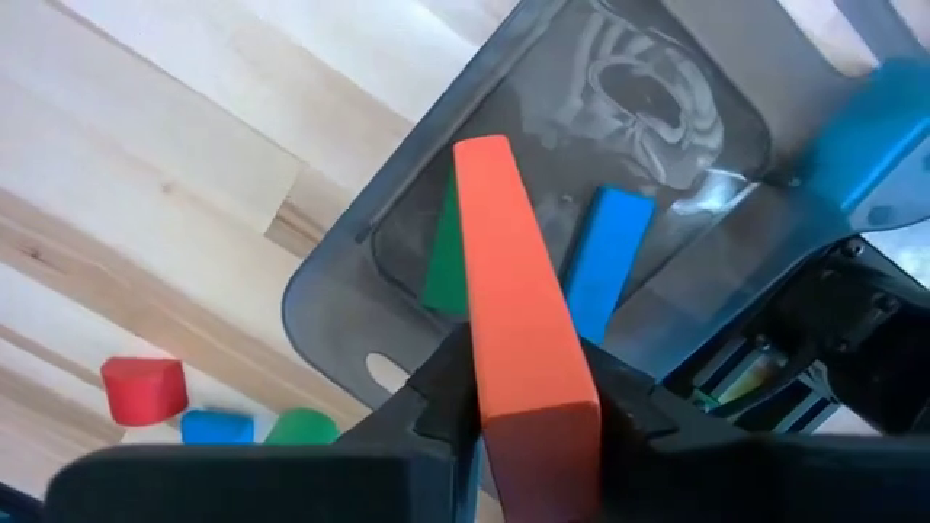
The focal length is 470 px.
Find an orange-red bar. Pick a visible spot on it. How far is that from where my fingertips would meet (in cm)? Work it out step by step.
Where the fingertips would meet: pixel (516, 345), depth ≈ 10.9 cm
Orange-red bar: pixel (512, 276), depth ≈ 9.3 cm
Ahead = object depth − fingertip depth = 9.3 − 10.9 = -1.6 cm
Right of the fingertips ≈ -0.2 cm
Down from the fingertips ≈ -1.6 cm
Straight-line distance = √(ahead² + right² + down²) = √((-1.6)² + (-0.2)² + (-1.6)²) = 2.3 cm
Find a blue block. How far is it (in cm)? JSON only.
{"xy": [609, 253], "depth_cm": 21.5}
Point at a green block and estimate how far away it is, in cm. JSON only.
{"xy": [439, 269], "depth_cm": 21.7}
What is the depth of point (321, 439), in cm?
25.2
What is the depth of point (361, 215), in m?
0.230
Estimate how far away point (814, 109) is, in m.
0.210
